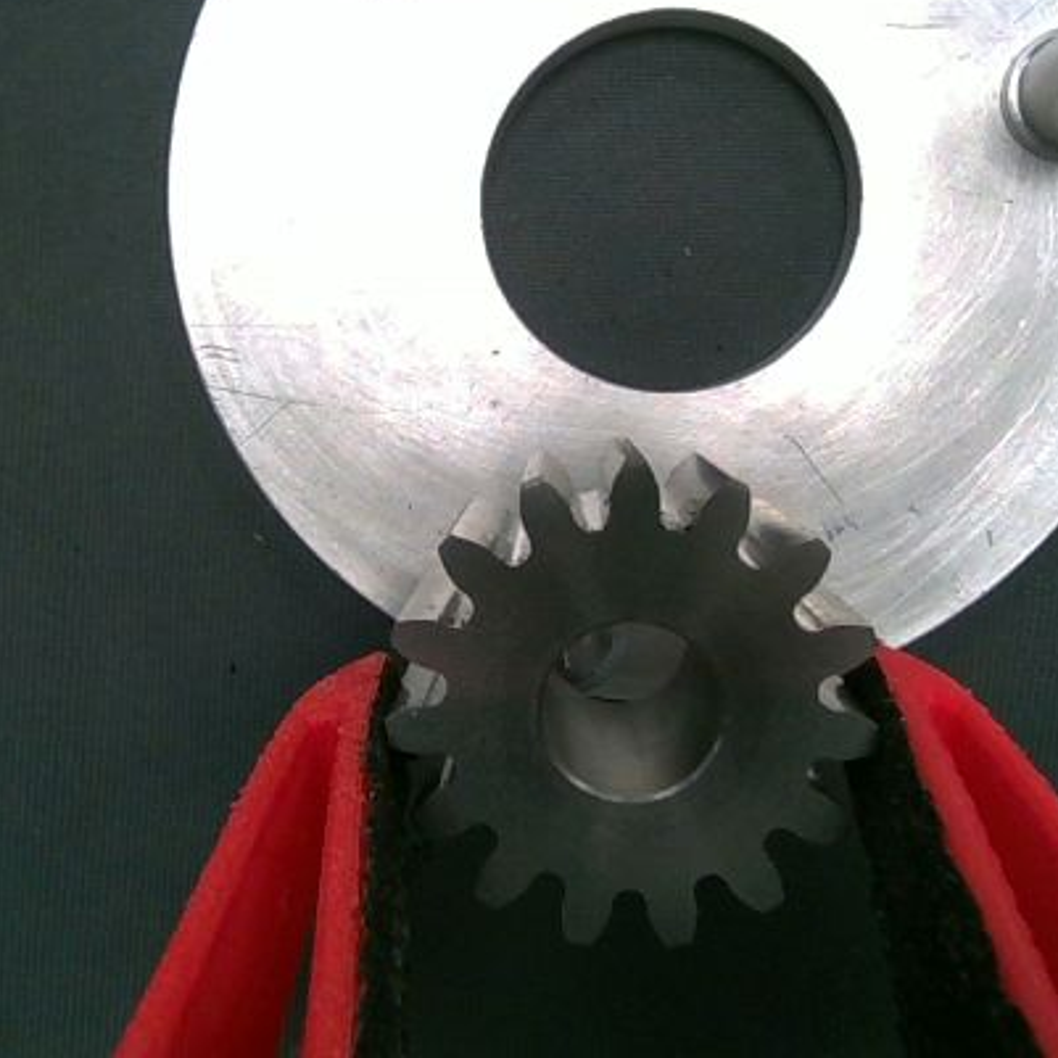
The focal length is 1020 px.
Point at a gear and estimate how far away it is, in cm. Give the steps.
Pixel: (623, 689)
Endpoints: (488, 900), (766, 512)
Apparent size = √((766 - 488)² + (900 - 512)²) = 477 px
Real size ≈ 4.2 cm
Depth = focal length × real size / apparent size = 1020 × 4.2 / 477 = 9.0 cm
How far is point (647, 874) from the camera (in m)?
0.087
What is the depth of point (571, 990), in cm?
15.2
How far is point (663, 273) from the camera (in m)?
0.145
